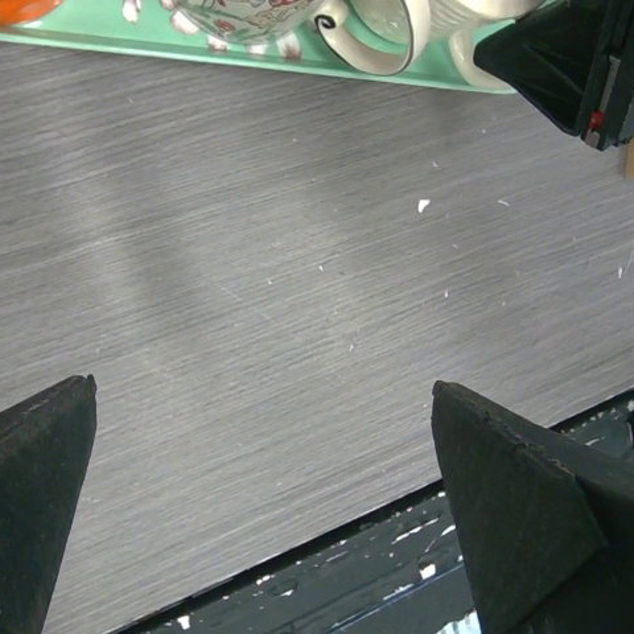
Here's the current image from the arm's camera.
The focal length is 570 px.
- To tow the mug at pixel x=238, y=25 over to the handle at pixel x=375, y=62, which way should the robot drag it, right or left?
A) right
B) left
- A
- Which sits closer to the frame's left border: the mug at pixel x=238, y=25 or the handle at pixel x=375, y=62?
A) the handle
B) the mug
- B
